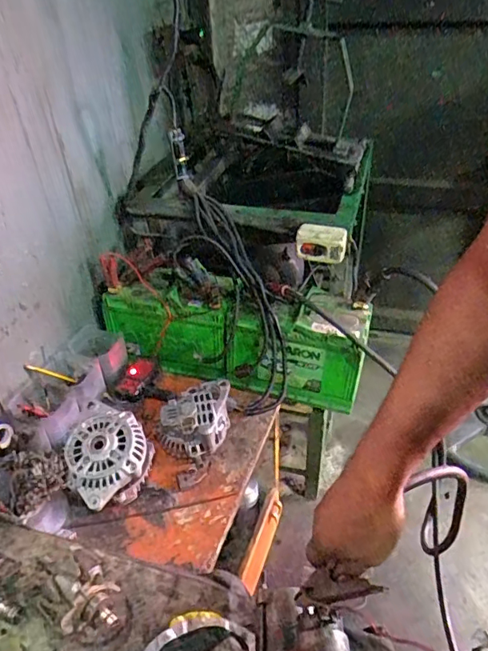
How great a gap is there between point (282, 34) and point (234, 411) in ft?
3.021

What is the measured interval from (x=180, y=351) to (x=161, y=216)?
344 millimetres

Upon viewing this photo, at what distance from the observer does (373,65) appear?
3.989ft

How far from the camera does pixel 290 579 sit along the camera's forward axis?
4.032 feet

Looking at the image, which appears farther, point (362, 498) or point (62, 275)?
point (62, 275)

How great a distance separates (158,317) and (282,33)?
0.759m

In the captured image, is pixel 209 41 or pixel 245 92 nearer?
pixel 209 41

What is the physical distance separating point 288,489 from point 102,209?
36.45 inches

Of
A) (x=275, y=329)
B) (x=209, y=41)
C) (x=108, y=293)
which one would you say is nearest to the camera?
(x=275, y=329)

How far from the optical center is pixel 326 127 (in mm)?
1367

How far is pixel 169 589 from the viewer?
67.8 centimetres

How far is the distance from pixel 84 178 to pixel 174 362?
0.494m

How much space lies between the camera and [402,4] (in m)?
1.260

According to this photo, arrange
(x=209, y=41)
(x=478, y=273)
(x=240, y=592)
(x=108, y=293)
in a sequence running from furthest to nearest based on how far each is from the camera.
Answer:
1. (x=209, y=41)
2. (x=108, y=293)
3. (x=240, y=592)
4. (x=478, y=273)

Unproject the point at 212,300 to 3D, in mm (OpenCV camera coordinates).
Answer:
(-70, -56, 1075)

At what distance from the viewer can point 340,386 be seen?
1071 mm

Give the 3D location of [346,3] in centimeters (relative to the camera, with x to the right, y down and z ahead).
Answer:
(24.9, -78.1, 117.5)

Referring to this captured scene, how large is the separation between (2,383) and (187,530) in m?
0.461

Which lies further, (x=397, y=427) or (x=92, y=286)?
(x=92, y=286)

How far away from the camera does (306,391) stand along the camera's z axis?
1.102 metres

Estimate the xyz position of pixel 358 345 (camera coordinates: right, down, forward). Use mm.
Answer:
(238, 43, 1010)

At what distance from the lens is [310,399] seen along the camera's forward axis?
111.5 centimetres

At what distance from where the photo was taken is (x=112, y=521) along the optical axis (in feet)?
2.762
